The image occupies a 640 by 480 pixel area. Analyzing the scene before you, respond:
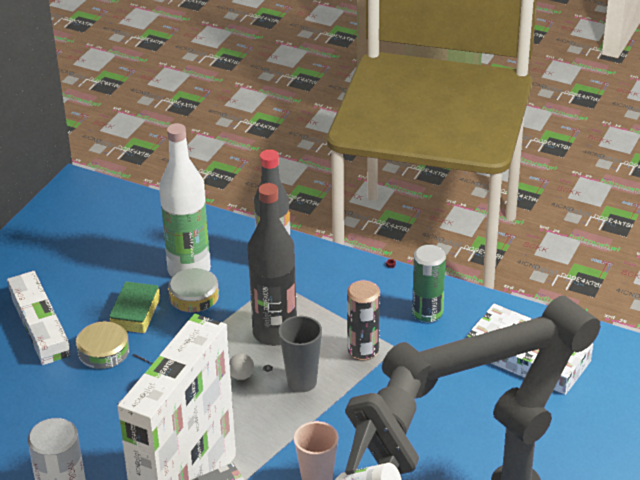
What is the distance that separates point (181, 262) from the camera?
2.701 metres

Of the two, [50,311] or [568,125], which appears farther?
[568,125]

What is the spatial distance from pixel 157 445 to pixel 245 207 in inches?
83.13

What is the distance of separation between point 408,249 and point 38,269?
1.492 metres

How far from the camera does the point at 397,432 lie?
210.6cm

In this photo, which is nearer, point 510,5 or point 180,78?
point 510,5

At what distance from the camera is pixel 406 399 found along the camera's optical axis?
2146mm

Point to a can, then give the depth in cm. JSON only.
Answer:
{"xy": [55, 451], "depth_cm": 227.0}

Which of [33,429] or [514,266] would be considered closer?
[33,429]

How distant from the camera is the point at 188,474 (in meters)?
2.254

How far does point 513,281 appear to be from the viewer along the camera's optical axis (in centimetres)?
395.3

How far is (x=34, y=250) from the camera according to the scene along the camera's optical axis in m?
2.800

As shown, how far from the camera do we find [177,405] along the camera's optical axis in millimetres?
2152

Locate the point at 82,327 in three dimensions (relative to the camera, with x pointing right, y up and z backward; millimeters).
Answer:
(-404, -149, -2638)

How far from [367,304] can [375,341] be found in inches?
3.54

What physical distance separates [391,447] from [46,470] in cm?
53.6

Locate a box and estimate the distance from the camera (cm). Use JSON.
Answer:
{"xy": [38, 318], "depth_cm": 259.9}

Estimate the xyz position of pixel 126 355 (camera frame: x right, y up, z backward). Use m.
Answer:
(-0.321, -0.192, -2.573)

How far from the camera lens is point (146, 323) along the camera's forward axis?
8.614ft
